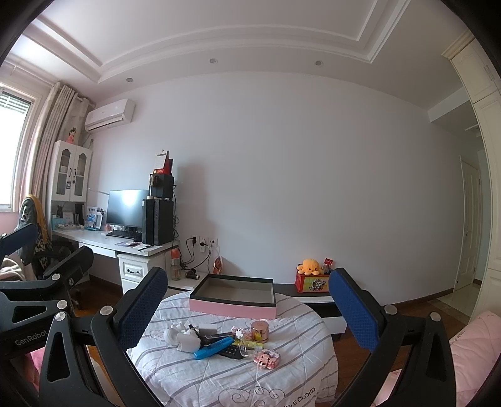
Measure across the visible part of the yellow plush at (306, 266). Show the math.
Physical span ~ 19.3 cm
Edges: (296, 267), (320, 266)
Apparent span = sqrt((320 - 296)**2 + (267 - 266)**2) = 24 px
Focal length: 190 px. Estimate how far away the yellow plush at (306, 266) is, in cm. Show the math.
Depth = focal length * physical span / apparent span = 190 * 19.3 / 24 = 152.8 cm
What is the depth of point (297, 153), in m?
1.642
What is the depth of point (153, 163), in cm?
174.5
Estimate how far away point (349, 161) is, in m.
1.605
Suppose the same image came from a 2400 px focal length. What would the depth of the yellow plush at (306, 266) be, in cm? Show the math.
Depth = focal length * physical span / apparent span = 2400 * 19.3 / 24 = 1930.0 cm
